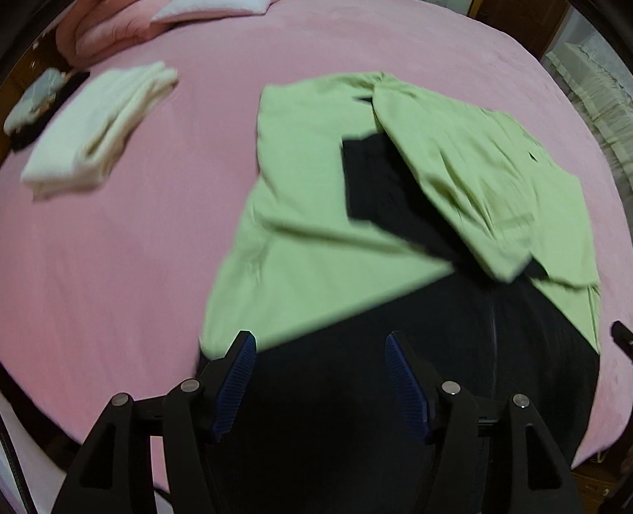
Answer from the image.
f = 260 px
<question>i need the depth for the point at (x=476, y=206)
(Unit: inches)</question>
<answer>9.0 inches from the camera.</answer>
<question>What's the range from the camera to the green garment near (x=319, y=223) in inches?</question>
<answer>Approximately 8.3 inches.</answer>
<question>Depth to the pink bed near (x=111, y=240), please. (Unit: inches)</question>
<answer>8.8 inches from the camera.</answer>
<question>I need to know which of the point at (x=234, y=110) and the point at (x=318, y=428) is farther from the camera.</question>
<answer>The point at (x=234, y=110) is farther.</answer>
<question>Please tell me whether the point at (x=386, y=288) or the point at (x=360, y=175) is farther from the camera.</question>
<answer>The point at (x=360, y=175) is farther.</answer>
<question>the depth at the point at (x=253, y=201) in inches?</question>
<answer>Roughly 9.1 inches from the viewpoint.</answer>
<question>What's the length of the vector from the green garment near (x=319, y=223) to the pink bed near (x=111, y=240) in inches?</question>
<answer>That's roughly 9.3 inches.</answer>
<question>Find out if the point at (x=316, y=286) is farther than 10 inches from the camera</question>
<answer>no</answer>
